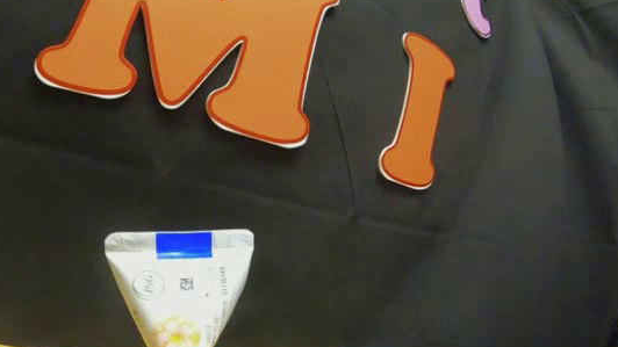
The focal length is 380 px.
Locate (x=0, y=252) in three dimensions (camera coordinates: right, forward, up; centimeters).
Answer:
(-35.7, 31.8, -10.9)

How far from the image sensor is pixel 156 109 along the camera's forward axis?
0.422 metres

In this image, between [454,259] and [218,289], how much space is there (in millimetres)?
832

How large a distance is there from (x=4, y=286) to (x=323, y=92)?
552mm

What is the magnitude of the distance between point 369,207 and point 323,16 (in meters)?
0.364

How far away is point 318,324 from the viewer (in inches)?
23.86

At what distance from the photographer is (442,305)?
31.44 inches

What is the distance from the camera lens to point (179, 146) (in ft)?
1.457

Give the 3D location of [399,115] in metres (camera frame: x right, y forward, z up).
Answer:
(0.171, 0.669, 0.118)

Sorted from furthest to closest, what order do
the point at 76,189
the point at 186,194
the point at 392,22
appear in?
the point at 392,22 → the point at 186,194 → the point at 76,189

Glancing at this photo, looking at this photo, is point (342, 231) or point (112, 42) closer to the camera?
point (112, 42)

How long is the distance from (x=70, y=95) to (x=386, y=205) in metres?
0.542

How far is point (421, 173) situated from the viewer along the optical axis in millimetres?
704

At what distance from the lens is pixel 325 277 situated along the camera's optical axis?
60.2 cm

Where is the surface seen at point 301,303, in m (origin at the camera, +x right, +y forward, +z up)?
(-0.001, 0.582, -0.240)

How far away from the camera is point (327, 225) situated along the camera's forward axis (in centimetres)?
59.4

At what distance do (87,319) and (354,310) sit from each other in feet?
1.530

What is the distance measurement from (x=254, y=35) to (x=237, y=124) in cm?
15.0

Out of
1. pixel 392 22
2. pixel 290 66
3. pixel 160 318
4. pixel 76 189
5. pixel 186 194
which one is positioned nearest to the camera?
pixel 160 318

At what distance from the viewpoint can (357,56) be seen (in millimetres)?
609

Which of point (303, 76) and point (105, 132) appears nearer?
point (105, 132)

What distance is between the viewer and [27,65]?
0.322 meters

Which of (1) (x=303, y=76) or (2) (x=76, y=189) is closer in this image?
(2) (x=76, y=189)
